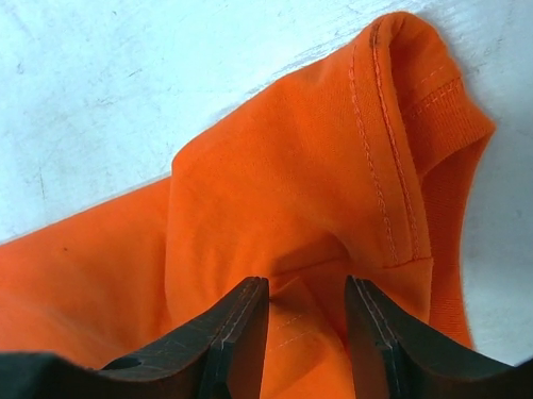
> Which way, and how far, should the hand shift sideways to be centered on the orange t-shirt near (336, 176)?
To line the gripper up with the orange t-shirt near (336, 176), it needs to move 0.012 meters to the right.
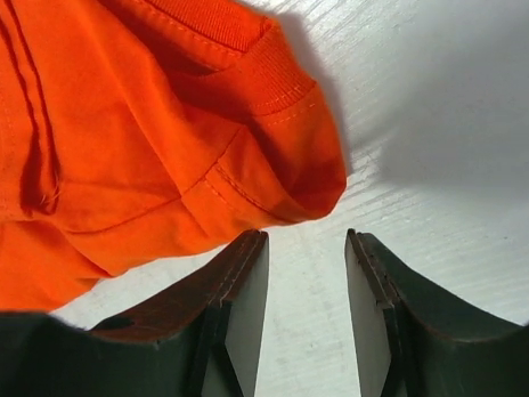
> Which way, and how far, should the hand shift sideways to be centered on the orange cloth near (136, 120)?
To line the gripper up with the orange cloth near (136, 120), it needs to move 0.060 meters to the left.
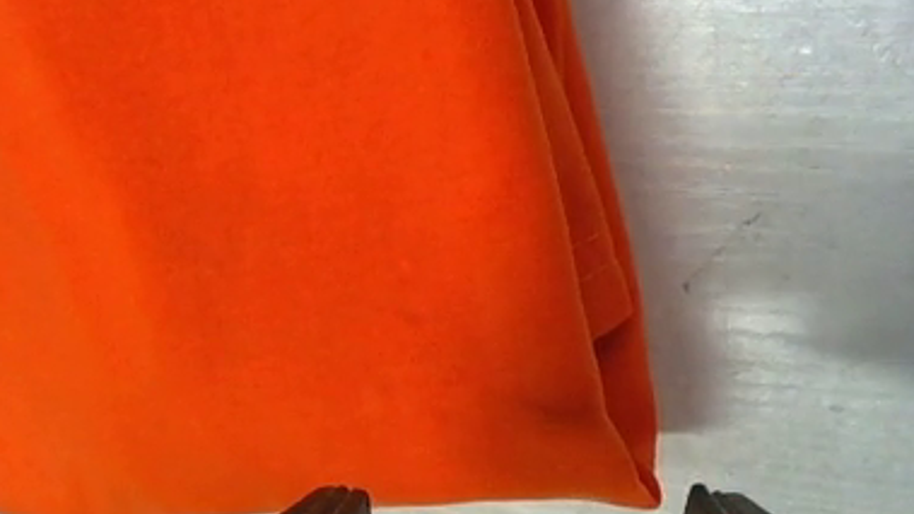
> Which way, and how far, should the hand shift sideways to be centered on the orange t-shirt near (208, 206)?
To line the gripper up with the orange t-shirt near (208, 206), it needs to move 0.061 meters to the left.
